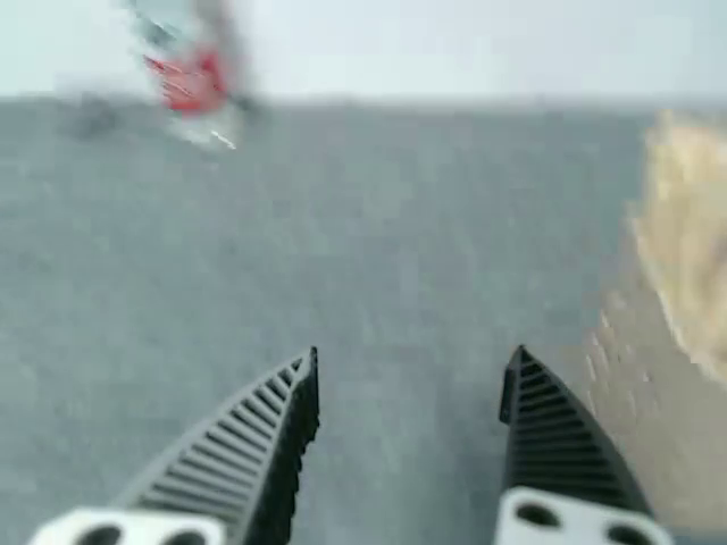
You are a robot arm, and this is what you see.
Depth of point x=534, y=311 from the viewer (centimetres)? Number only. 34.0
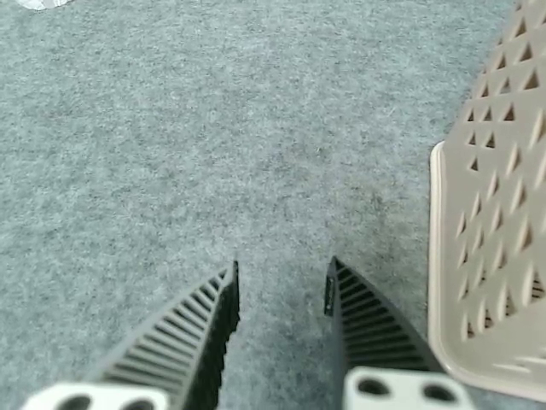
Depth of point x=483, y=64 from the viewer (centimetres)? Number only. 25.4
